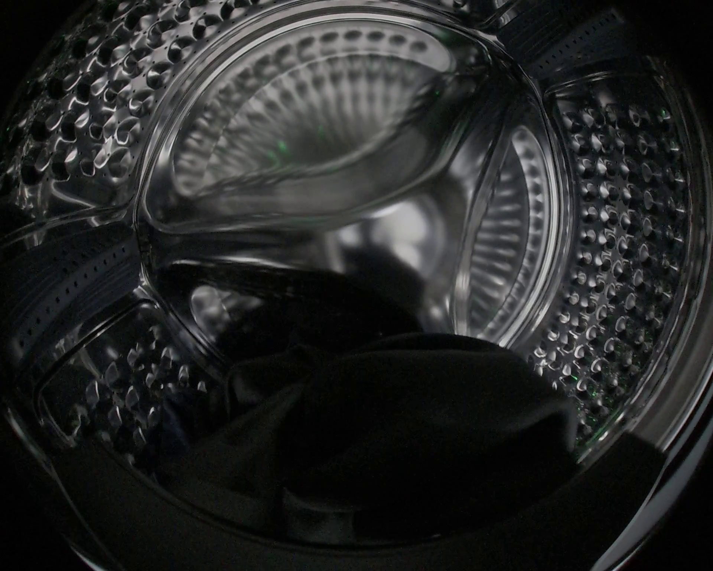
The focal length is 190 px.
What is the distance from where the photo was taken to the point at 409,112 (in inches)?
4.37

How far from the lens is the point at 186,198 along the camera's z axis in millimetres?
128

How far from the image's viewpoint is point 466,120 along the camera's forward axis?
0.110 metres
